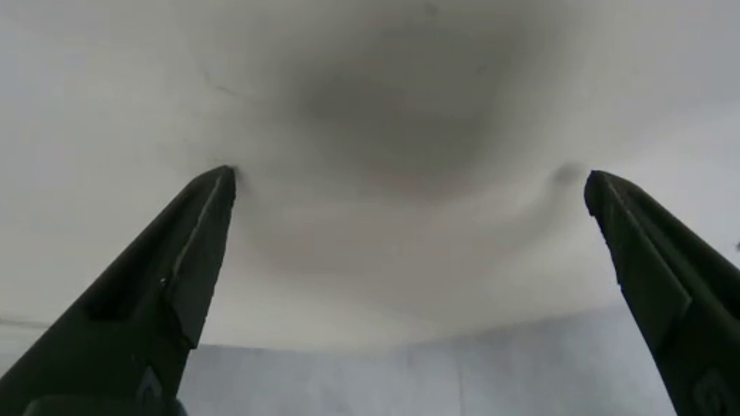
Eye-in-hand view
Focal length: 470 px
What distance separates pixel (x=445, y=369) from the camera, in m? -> Approximately 0.674 meters.
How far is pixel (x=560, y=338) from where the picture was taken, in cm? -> Maybe 62.0 centimeters.
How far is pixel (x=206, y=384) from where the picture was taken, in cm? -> Close to 84.8 centimeters.
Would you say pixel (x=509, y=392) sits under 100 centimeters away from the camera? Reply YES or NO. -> YES
